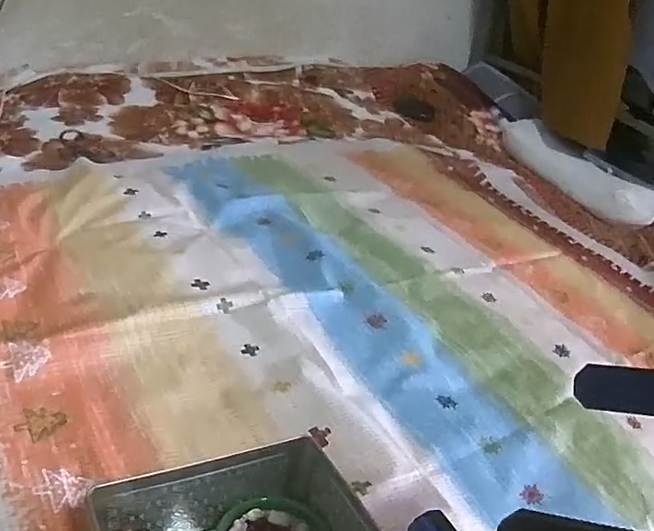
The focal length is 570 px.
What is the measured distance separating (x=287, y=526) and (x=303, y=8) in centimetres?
119.2

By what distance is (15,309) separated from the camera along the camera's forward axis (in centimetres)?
47.8

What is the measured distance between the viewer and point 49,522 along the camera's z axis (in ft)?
0.967

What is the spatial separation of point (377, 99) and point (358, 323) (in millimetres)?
839

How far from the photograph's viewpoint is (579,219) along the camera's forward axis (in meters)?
1.021

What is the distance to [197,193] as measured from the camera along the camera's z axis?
2.511 feet

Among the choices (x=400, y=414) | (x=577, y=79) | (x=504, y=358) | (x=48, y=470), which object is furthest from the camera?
(x=577, y=79)

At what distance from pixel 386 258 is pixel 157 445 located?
1.305 feet

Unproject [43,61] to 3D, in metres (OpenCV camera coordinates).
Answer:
(-0.540, -0.440, 0.996)

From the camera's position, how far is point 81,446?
1.183 ft

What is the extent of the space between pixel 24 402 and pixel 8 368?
41mm

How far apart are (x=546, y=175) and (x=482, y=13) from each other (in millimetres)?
615

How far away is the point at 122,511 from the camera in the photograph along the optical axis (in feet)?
0.911

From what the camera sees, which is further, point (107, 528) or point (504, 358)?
point (504, 358)

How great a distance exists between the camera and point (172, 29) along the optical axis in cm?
111.3

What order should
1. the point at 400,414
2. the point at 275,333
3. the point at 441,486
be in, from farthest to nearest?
1. the point at 275,333
2. the point at 400,414
3. the point at 441,486

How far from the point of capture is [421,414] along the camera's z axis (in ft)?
1.532

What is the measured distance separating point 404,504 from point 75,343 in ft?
0.971

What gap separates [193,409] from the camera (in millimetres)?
421

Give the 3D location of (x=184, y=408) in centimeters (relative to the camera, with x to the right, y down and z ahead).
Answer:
(-11.0, 11.1, 41.8)

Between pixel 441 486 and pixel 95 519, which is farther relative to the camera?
pixel 441 486

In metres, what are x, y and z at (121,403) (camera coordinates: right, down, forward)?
(-0.158, 0.107, 0.408)

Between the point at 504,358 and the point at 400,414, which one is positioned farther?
the point at 504,358
